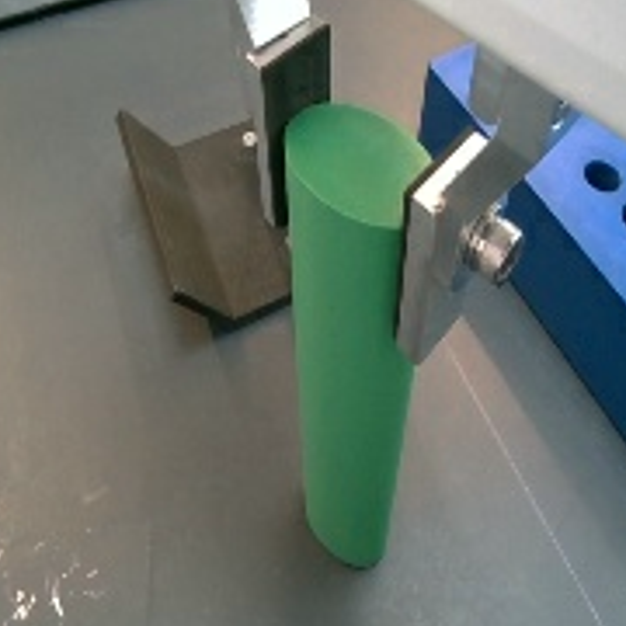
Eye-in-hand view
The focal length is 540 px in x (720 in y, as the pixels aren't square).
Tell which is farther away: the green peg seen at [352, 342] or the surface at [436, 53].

surface at [436, 53]

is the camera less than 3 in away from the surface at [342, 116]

no

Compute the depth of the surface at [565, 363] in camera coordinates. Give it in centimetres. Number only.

28.3

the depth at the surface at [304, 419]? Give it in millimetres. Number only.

193

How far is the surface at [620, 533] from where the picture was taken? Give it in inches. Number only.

9.3

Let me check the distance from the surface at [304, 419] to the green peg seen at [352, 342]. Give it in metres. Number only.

0.049

